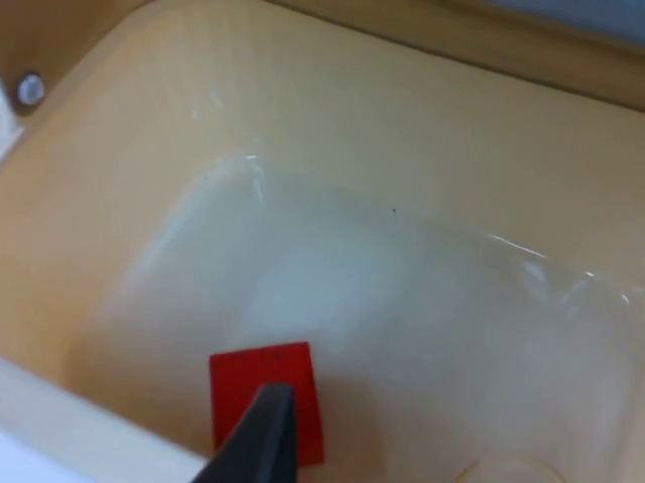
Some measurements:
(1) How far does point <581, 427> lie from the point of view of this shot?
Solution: ~34.6 cm
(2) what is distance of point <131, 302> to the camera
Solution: ~38.2 cm
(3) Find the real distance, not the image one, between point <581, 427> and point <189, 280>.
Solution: ~24.7 cm
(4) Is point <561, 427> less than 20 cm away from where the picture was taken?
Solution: no
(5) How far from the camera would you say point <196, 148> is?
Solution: ~41.3 cm
